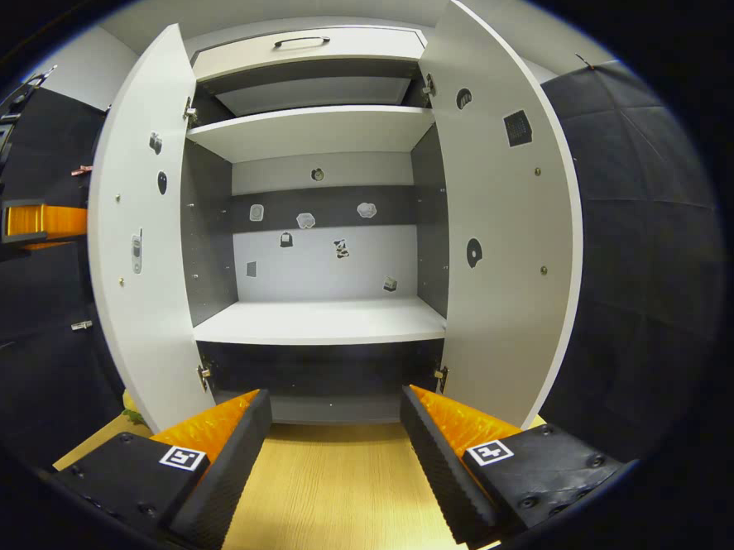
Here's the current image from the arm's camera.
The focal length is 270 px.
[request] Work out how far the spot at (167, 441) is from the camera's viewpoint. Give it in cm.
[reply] Its depth is about 6.6 centimetres.
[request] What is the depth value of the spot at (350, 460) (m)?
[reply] The spot at (350, 460) sits about 0.430 metres away.
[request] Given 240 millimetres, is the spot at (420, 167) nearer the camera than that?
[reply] No.
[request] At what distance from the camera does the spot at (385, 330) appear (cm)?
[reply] Roughly 46.7 centimetres.
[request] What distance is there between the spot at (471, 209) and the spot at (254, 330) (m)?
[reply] roughly 0.435 metres
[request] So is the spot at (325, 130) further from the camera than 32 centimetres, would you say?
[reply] Yes.
